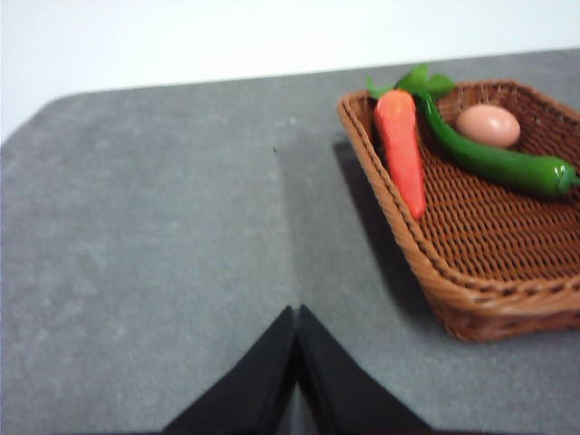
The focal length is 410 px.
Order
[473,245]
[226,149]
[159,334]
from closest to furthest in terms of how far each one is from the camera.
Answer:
[159,334] < [473,245] < [226,149]

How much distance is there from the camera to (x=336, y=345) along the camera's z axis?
0.311 ft

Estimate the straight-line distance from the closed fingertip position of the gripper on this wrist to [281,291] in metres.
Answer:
0.169

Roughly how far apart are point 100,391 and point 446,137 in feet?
1.140

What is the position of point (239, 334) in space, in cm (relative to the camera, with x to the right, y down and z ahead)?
(-3.6, 7.4, 26.2)

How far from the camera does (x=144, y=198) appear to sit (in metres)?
0.403

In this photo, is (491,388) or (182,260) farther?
(182,260)

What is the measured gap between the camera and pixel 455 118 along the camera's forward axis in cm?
43.6

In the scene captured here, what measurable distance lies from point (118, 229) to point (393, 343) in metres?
0.252

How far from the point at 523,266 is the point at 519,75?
0.472 metres

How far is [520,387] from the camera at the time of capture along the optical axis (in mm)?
222

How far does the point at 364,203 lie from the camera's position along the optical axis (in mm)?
373

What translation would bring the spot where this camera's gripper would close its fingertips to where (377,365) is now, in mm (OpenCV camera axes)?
(45, 56, 115)

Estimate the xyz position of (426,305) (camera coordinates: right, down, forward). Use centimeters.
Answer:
(8.5, 5.8, 27.2)

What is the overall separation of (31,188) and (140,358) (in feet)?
0.931

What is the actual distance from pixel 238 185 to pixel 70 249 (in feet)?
0.522

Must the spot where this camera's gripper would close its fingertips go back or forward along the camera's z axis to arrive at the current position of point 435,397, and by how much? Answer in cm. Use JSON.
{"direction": "forward", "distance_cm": 9.7}

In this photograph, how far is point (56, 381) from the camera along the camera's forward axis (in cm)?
24.1

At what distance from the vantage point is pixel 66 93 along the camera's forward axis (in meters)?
0.683

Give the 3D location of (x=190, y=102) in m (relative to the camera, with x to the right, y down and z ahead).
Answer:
(-0.161, -0.175, 0.625)

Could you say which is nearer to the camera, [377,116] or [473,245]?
[473,245]

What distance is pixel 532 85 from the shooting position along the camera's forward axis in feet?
1.956

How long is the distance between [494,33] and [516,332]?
0.657 meters

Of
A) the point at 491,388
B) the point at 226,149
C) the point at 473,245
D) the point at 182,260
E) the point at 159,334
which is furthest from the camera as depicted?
the point at 226,149

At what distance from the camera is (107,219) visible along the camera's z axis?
37.7 cm

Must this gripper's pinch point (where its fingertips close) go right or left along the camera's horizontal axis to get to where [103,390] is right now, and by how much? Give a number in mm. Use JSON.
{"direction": "left", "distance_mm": 111}

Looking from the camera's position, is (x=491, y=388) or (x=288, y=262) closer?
(x=491, y=388)
